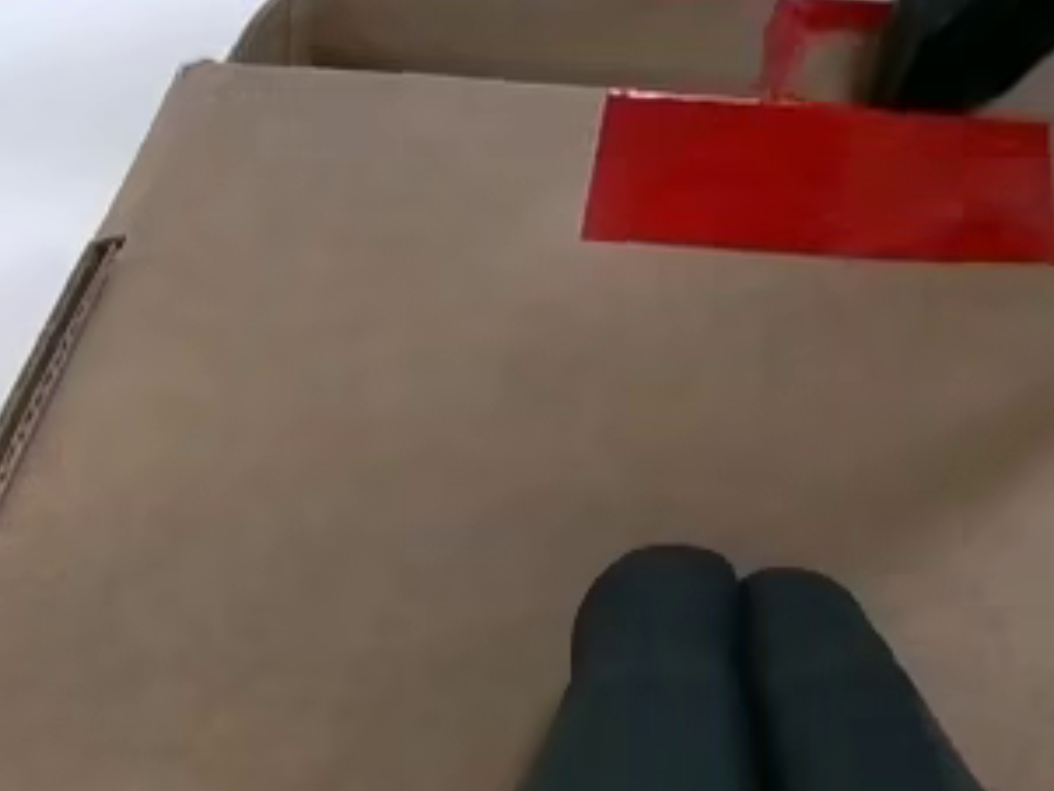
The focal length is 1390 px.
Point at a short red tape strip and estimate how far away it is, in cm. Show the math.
Position in the image: (691, 173)
Edges: (594, 165), (1051, 195)
Apparent span = sqrt((1051 - 594)^2 + (195 - 165)^2) = 458 px
Physical span: about 4.5 cm
Depth = focal length * physical span / apparent span = 1390 * 4.5 / 458 = 13.7 cm
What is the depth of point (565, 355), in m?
0.125
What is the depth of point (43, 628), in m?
0.111
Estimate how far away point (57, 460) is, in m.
0.121
